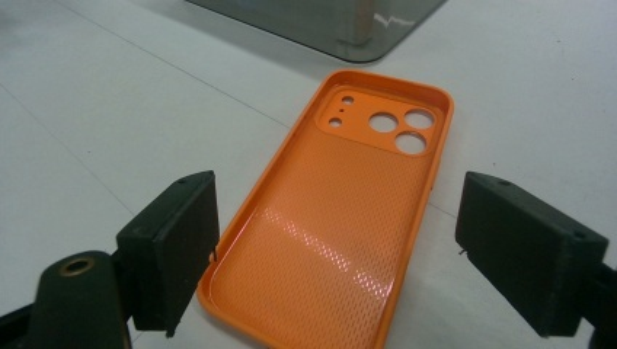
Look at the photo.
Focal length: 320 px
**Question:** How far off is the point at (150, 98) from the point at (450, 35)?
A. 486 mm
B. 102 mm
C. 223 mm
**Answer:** C. 223 mm

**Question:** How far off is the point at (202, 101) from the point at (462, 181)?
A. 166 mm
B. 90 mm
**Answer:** A. 166 mm

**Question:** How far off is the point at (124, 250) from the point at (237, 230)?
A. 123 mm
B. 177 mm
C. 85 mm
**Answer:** C. 85 mm

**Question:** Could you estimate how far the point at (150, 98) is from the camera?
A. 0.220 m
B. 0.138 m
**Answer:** A. 0.220 m

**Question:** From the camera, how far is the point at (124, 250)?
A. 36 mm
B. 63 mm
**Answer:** B. 63 mm

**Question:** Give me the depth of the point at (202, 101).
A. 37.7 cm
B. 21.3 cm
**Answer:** B. 21.3 cm

